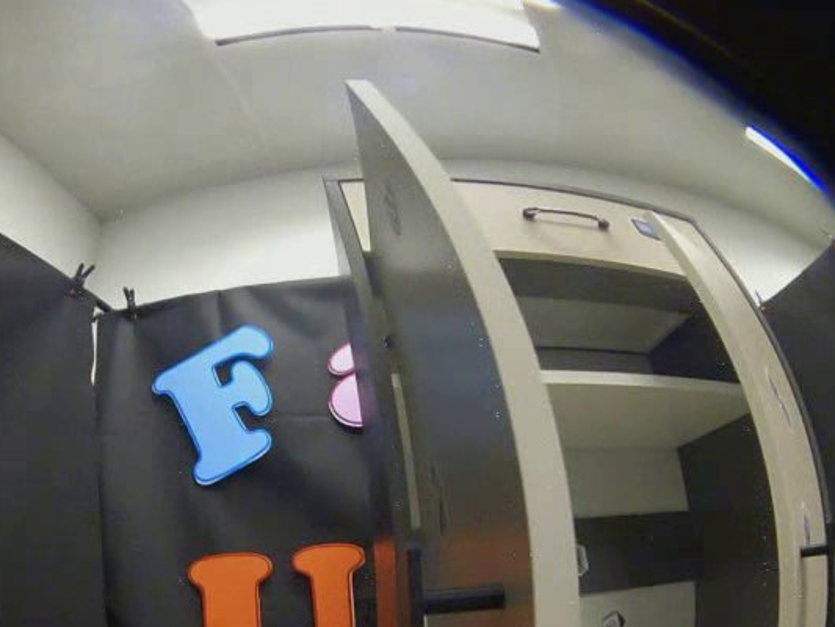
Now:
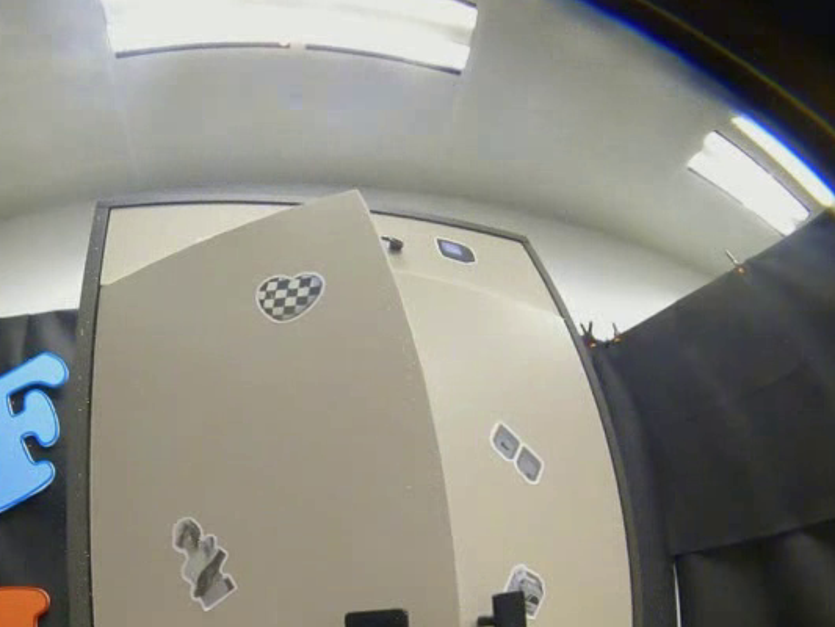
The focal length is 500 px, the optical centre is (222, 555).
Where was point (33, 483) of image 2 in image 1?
[249, 451]
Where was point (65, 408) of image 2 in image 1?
[278, 377]
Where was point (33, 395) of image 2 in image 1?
[240, 367]
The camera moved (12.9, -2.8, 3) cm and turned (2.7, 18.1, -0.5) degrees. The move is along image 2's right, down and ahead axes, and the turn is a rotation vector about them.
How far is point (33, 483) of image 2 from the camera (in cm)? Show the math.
In image 1: (249, 451)
Lens distortion: too large to triangulate
Depth ≈ 96.8 cm
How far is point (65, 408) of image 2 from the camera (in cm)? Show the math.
In image 1: (278, 377)
Lens distortion: too large to triangulate
Depth ≈ 99.0 cm
